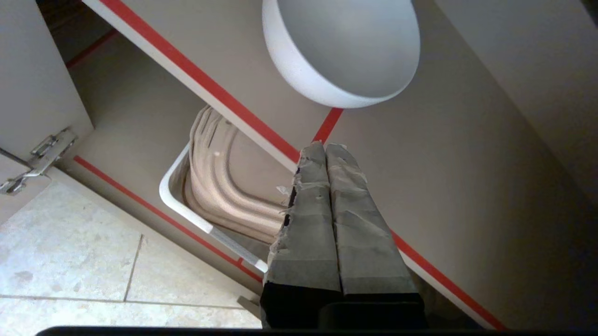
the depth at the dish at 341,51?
The camera is 22.9 cm from the dish at 341,51.
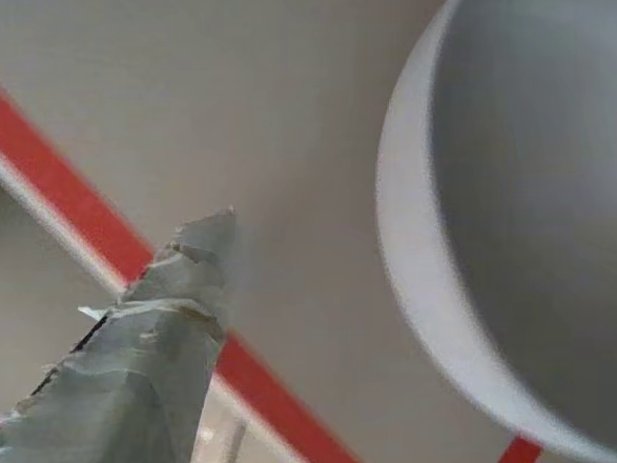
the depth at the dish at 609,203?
The camera is 16.8 cm from the dish at 609,203.
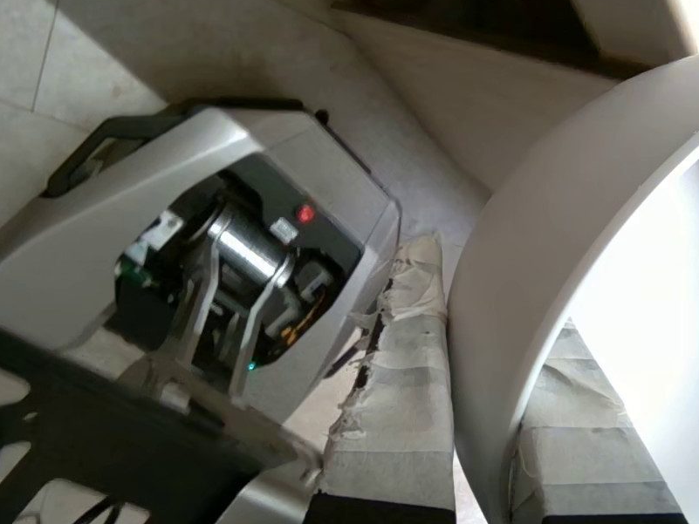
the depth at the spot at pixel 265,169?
The camera is 88.6 cm from the spot at pixel 265,169.
